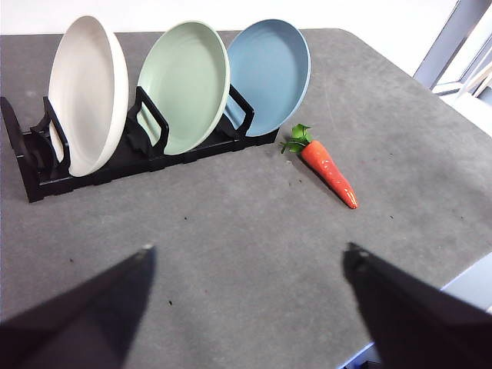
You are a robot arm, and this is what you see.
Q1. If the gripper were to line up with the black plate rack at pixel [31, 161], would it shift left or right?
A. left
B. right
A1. A

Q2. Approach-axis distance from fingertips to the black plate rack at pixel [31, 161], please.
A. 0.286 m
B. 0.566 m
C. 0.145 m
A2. A

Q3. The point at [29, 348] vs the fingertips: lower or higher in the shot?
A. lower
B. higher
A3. A

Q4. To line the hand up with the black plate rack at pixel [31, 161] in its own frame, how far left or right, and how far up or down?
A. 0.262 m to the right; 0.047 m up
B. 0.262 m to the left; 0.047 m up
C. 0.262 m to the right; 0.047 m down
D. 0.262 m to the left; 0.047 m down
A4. D

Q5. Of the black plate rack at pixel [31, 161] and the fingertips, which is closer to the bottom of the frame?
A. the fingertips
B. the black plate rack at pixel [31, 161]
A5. A

